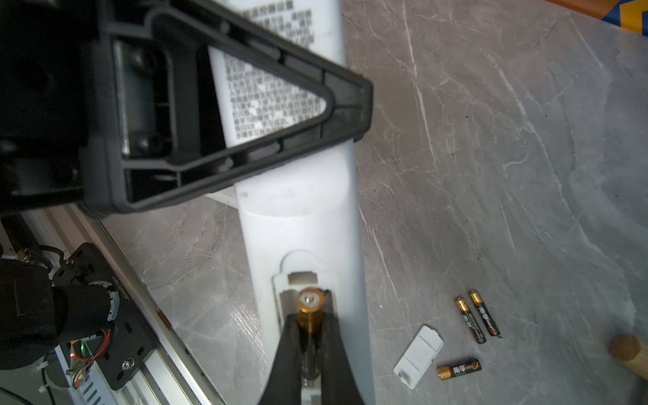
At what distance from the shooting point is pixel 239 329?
29.1cm

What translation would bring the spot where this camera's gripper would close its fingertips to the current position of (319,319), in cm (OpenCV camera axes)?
(0.2, -0.8, -1.0)

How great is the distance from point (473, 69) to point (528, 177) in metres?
0.169

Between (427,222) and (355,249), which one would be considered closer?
(355,249)

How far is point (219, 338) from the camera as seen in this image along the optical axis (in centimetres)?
29.1

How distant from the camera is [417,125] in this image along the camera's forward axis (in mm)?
331

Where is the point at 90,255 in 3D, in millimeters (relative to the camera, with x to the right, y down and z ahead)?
(-344, 84, 346)

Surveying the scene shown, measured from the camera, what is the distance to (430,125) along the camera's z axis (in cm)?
32.8

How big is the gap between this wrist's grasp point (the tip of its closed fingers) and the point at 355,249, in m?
0.036

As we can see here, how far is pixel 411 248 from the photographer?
28.6 centimetres

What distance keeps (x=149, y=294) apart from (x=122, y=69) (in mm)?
364

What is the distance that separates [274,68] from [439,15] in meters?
0.450

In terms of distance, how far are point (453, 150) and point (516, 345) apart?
221mm

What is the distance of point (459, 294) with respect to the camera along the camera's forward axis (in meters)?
0.264

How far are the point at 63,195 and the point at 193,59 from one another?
56 mm

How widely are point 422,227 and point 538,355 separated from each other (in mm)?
163

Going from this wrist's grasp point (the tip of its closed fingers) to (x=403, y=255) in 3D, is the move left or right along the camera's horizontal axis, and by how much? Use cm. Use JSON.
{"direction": "right", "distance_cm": 11.0}

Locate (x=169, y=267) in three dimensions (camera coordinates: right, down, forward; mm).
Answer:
(-212, 96, 329)

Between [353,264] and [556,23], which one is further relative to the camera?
[556,23]

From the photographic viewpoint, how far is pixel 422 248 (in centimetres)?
28.3

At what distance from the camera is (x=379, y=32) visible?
15.29 inches

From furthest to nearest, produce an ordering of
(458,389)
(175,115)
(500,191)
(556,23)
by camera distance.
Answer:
(556,23) > (500,191) > (458,389) > (175,115)

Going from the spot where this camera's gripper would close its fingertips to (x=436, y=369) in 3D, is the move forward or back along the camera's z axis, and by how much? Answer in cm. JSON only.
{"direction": "forward", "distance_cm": 15.3}

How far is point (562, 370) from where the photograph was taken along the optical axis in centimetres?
23.2

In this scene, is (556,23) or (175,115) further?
(556,23)

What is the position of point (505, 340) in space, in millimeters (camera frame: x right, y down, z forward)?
(204, 146, 246)

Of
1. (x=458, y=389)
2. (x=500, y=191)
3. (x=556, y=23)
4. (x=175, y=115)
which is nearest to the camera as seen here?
(x=175, y=115)
